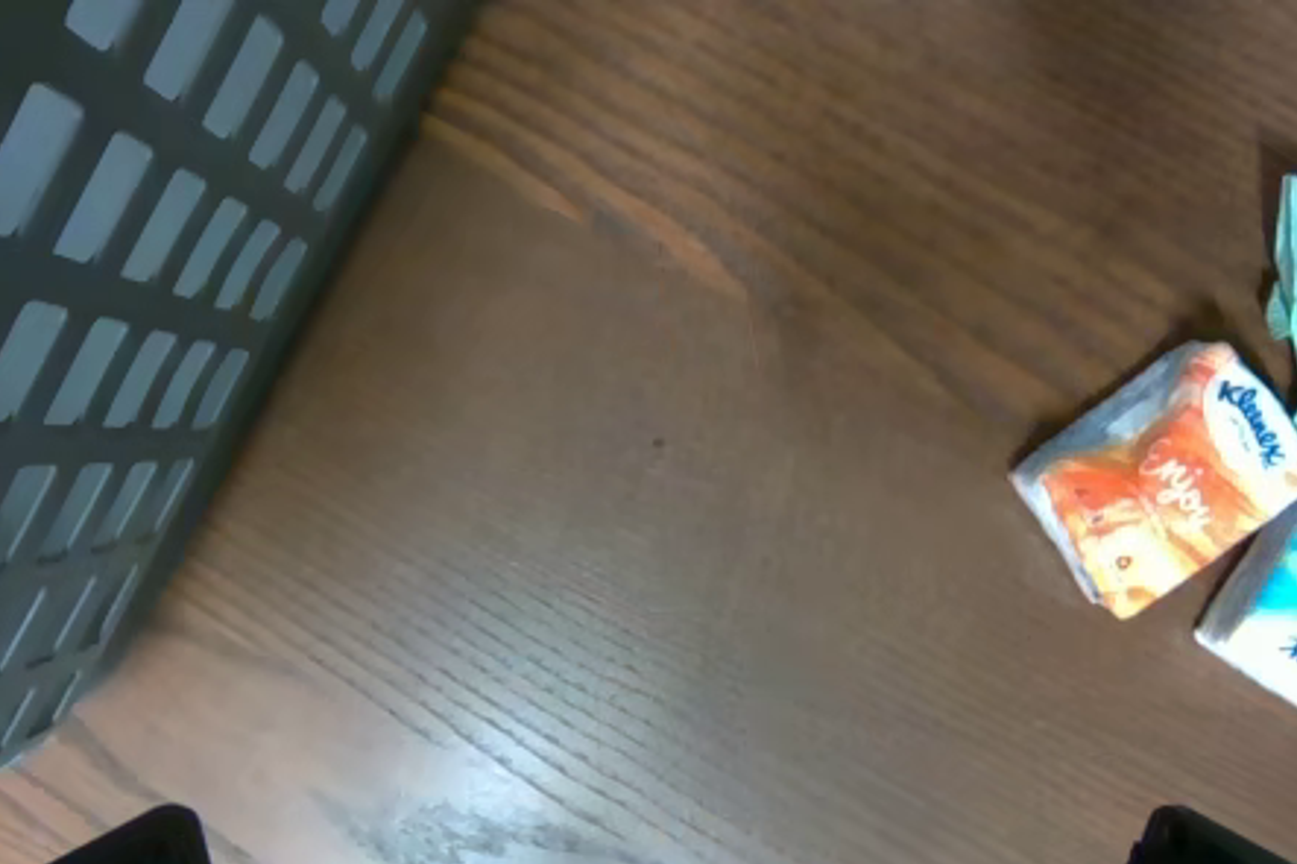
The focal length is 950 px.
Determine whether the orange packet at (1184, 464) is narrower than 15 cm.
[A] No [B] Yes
B
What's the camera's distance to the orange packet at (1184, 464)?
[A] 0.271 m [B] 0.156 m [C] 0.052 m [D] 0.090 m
A
